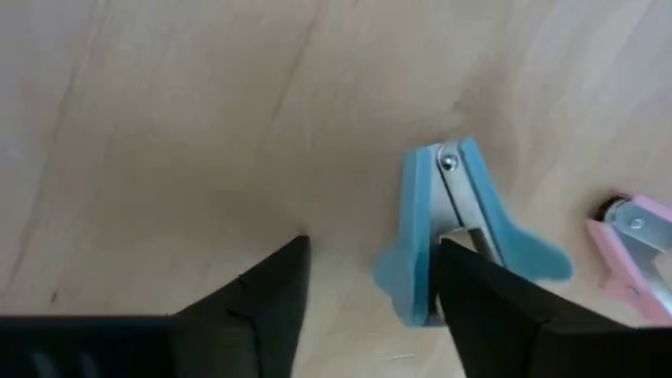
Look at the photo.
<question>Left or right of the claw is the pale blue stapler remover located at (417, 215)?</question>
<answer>right</answer>
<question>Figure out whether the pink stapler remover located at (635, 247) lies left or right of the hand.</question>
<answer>right</answer>
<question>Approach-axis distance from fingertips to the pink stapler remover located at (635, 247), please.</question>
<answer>~1.7 cm</answer>
